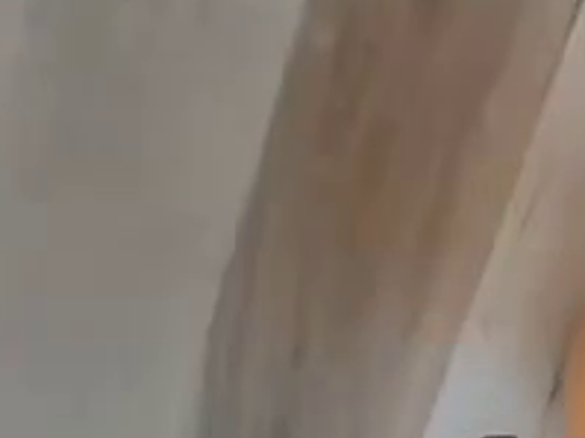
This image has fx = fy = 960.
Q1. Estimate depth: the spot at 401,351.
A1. Approximately 174 mm

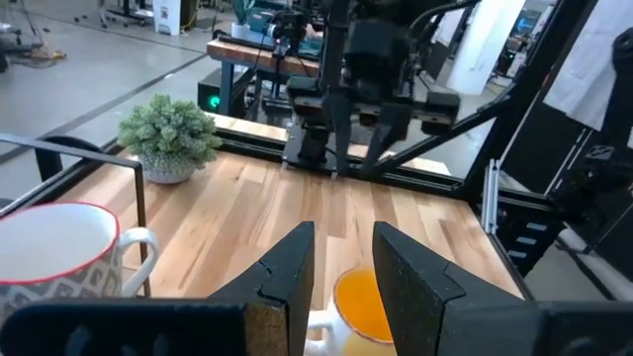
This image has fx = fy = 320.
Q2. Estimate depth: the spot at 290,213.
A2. Approximately 556 mm

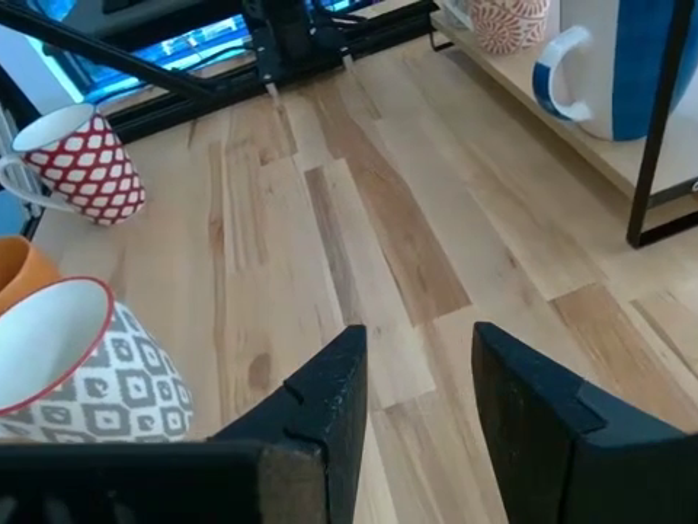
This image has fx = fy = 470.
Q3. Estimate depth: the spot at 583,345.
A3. Approximately 273 mm

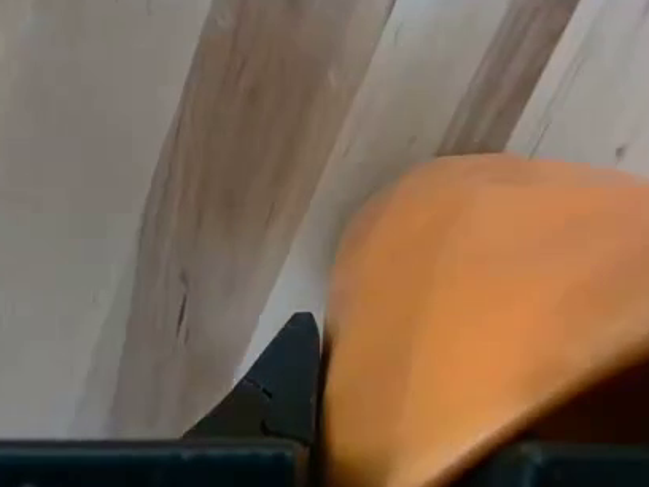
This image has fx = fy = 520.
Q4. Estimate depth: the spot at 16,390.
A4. Approximately 156 mm

